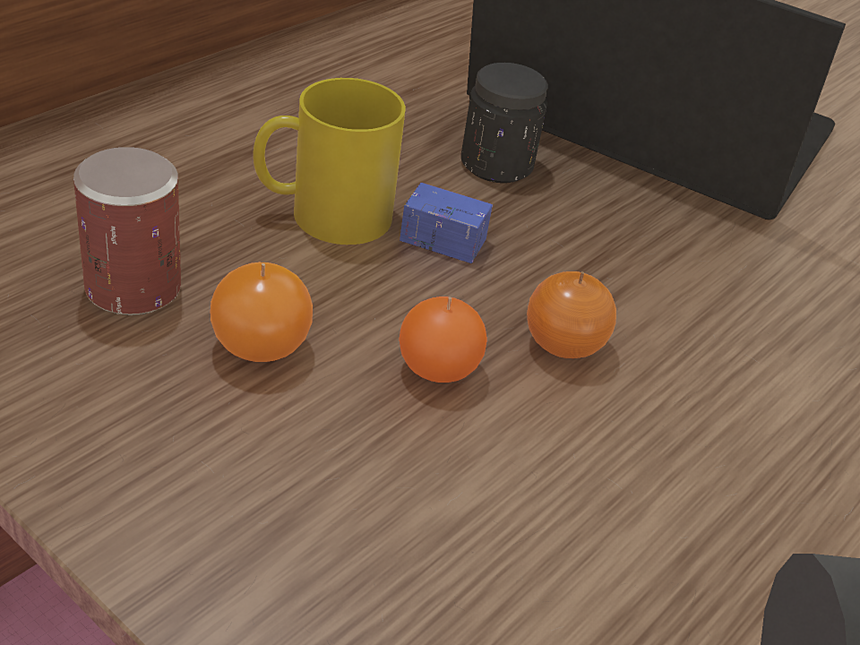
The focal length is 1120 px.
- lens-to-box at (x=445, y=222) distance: 0.95 m
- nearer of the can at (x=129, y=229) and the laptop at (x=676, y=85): the can
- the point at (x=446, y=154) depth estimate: 1.10 m
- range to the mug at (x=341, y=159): 0.91 m
